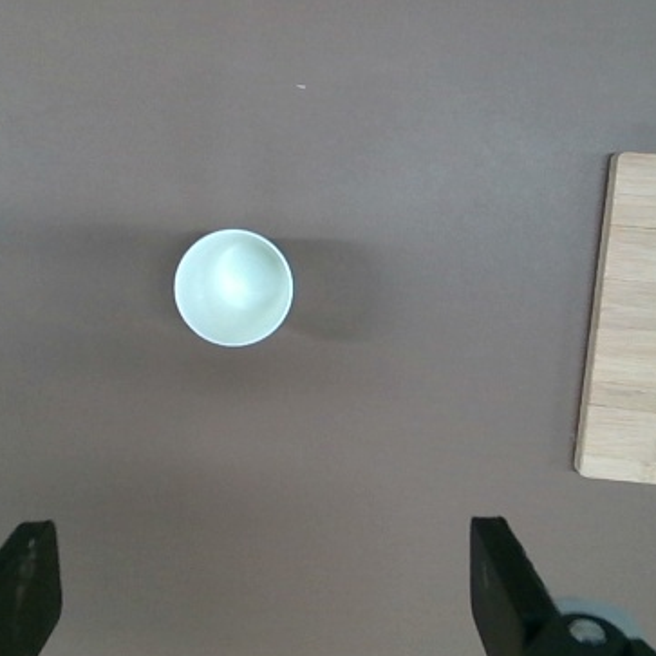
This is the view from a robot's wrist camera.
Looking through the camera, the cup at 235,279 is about 53.7 centimeters away.
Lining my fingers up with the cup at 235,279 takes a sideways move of 4.2 centimeters left.
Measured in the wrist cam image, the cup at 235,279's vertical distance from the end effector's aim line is 1.2 centimeters up.
